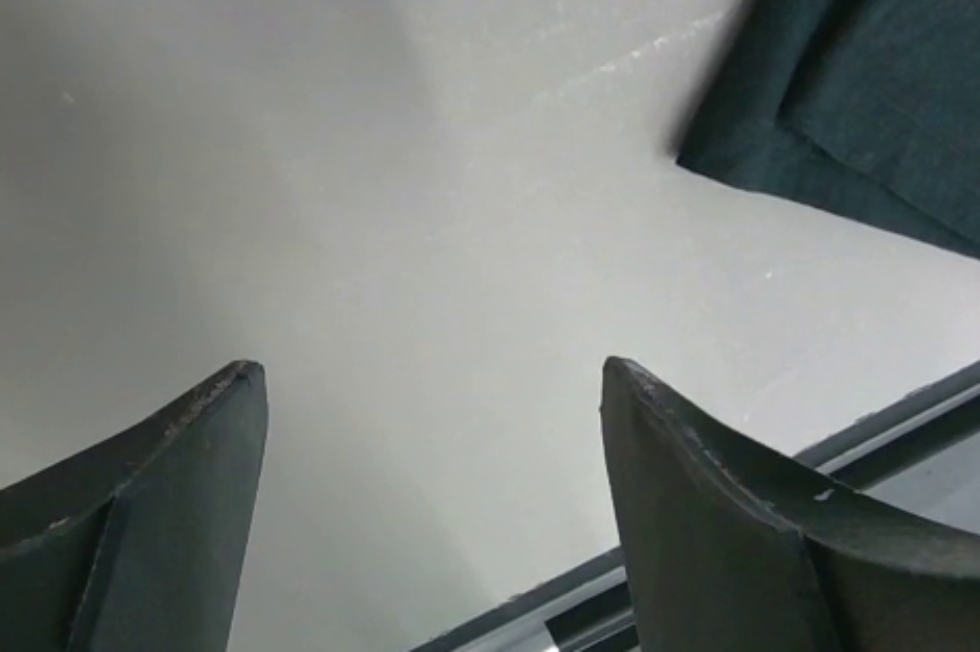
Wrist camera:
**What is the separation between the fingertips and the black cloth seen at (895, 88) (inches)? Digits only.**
7.0

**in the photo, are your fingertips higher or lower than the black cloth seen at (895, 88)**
lower

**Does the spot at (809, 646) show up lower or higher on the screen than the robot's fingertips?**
lower

